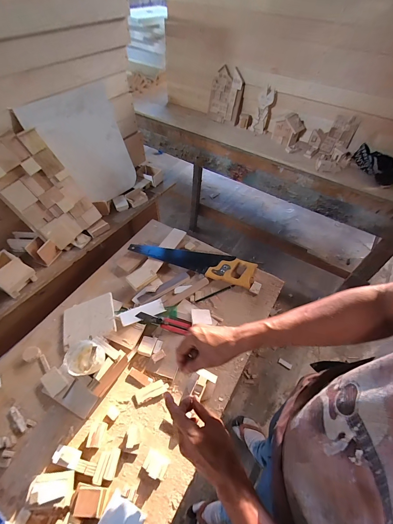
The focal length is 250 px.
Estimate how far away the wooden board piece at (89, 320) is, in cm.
66.5
